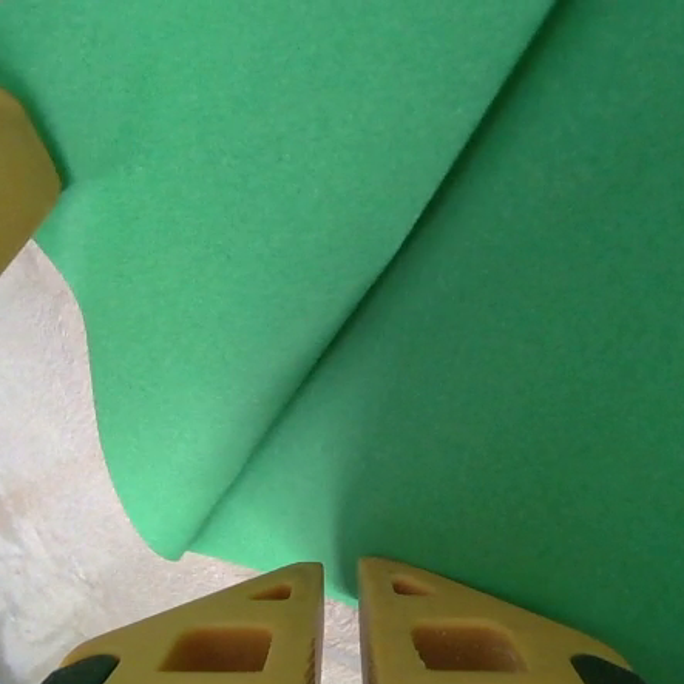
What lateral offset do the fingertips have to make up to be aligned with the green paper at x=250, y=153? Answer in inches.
Left: 0.4 in.
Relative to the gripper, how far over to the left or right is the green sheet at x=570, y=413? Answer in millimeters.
Right: 23 mm.
